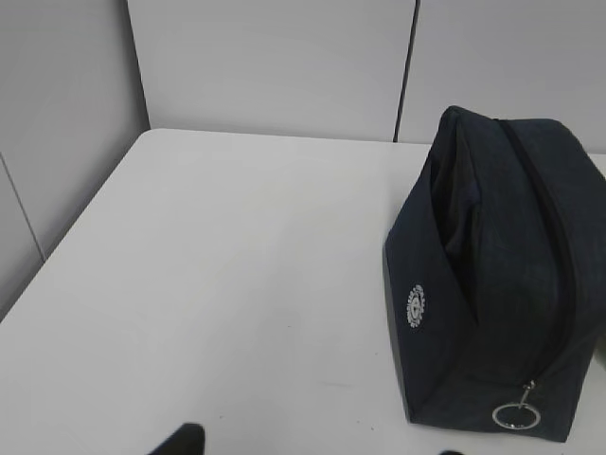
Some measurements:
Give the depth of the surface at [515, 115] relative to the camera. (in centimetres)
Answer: About 49.2 cm.
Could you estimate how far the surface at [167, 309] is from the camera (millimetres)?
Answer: 338 mm, roughly.
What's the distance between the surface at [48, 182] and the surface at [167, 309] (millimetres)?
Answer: About 163 mm, straight-line.
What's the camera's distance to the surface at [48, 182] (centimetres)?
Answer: Somewhere near 39.7 cm.
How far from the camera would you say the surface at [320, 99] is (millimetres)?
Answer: It's 503 mm away.
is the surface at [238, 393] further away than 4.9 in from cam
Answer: yes
